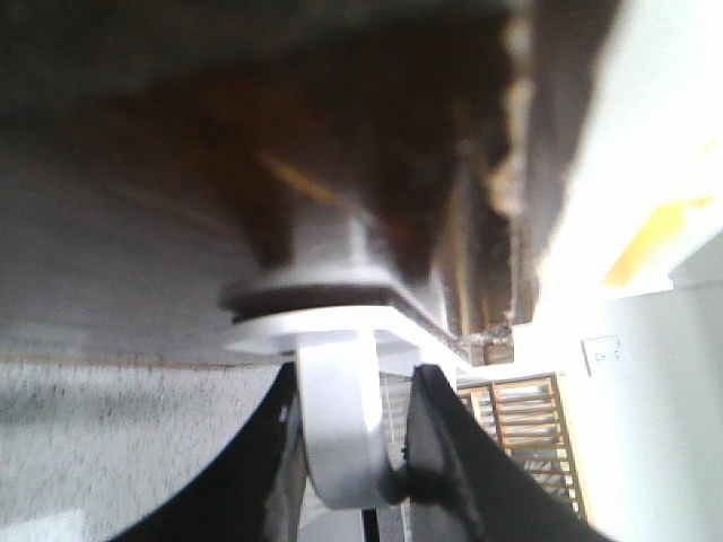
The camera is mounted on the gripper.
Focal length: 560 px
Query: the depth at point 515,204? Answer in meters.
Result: 0.069 meters
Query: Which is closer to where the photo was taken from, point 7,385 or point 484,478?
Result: point 484,478
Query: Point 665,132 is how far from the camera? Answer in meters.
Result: 0.064 meters
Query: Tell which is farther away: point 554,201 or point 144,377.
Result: point 144,377
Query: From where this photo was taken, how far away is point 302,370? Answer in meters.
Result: 0.106 meters
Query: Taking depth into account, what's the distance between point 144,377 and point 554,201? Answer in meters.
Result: 0.297 meters
